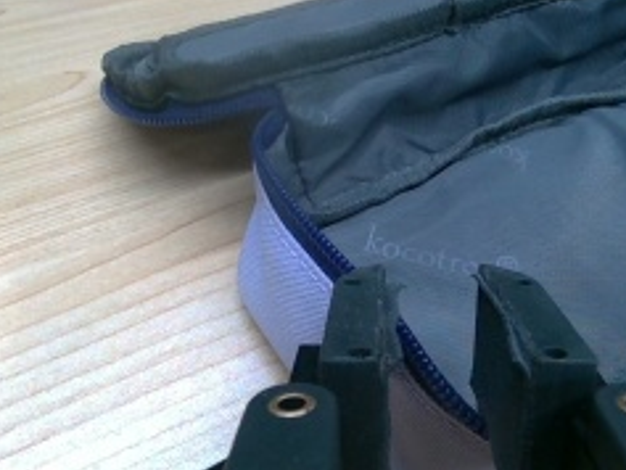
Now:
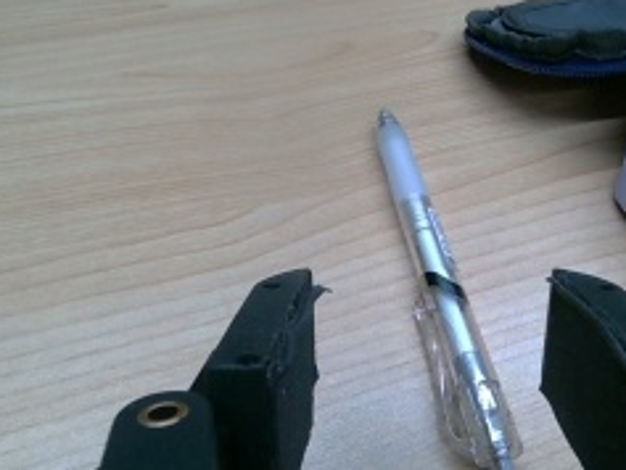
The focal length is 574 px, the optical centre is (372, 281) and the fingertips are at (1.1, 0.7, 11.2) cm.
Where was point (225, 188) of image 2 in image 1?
out of view
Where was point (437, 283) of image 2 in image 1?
out of view
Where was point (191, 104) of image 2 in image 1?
out of view
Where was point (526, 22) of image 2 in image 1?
[171, 56]
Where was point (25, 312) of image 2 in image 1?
out of view
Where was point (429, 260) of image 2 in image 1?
out of view
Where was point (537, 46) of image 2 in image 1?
[135, 90]
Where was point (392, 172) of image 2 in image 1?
out of view
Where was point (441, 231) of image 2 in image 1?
out of view
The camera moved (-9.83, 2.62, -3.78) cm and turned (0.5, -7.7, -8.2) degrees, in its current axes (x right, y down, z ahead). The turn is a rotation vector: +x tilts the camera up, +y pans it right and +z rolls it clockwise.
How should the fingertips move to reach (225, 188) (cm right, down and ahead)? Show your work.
Same point in image 1: out of view, so can't triangulate
Estimated depth ≈ 19.4 cm
Right of the camera = (x - centre x) × depth / focal length = (225 - 372) × 19.4 / 574 = -5.0 cm
Down from the camera = (y - centre y) × depth / focal length = (188 - 281) × 19.4 / 574 = -3.1 cm
Offset = (right, down, depth) - fingertips = (-5.0, -3.1, 19.4) - (1.1, 0.7, 11.2) = (-6.1, -3.8, 8.2) cm
Between the fingers? no
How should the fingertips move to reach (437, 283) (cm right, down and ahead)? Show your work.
Same point in image 1: out of view, so can't triangulate
Estimated depth ≈ 15.9 cm
Right of the camera = (x - centre x) × depth / focal length = (437 - 372) × 15.9 / 574 = 1.8 cm
Down from the camera = (y - centre y) × depth / focal length = (283 - 281) × 15.9 / 574 = 0.1 cm
Offset = (right, down, depth) - fingertips = (1.8, 0.1, 15.9) - (1.1, 0.7, 11.2) = (0.7, -0.6, 4.7) cm
Between the fingers? no
